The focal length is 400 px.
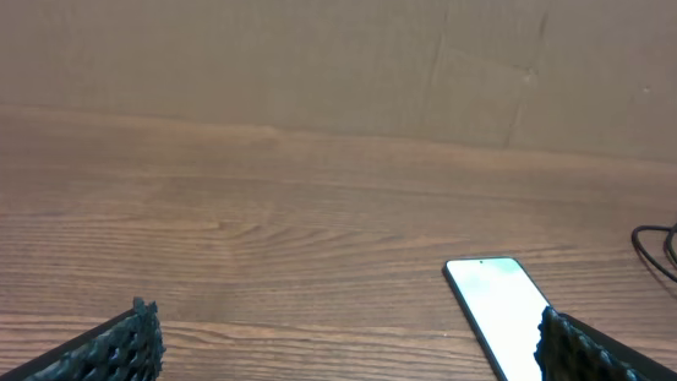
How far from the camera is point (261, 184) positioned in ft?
1.527

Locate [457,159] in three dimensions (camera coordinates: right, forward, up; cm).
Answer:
(17.2, 57.1, 4.4)

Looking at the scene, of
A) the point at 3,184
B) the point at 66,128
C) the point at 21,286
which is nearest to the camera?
the point at 21,286

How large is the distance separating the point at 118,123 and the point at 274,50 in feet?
0.808

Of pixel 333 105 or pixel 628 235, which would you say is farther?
pixel 333 105

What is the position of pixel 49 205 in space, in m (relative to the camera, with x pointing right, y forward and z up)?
(-0.282, 0.396, -0.014)

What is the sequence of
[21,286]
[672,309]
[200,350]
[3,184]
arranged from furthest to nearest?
[3,184]
[672,309]
[21,286]
[200,350]

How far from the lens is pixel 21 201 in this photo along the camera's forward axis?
39.8 centimetres

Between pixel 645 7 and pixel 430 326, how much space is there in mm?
560

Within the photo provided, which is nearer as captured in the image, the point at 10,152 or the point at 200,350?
the point at 200,350

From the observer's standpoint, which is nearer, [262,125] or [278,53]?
[278,53]

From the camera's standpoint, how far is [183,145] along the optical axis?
1.750 feet

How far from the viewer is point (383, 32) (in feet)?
1.815

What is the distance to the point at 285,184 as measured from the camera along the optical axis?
470 mm

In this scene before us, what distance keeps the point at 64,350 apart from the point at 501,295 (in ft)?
1.068

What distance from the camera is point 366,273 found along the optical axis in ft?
1.157

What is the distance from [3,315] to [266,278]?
18.3 centimetres

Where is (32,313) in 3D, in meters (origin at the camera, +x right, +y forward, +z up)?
(-0.218, 0.290, -0.087)

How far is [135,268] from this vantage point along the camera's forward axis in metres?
0.334

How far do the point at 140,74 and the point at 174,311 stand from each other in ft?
1.355

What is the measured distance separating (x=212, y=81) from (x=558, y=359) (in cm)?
58.3

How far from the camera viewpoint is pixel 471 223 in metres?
0.436

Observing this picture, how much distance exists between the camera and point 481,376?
0.899 feet
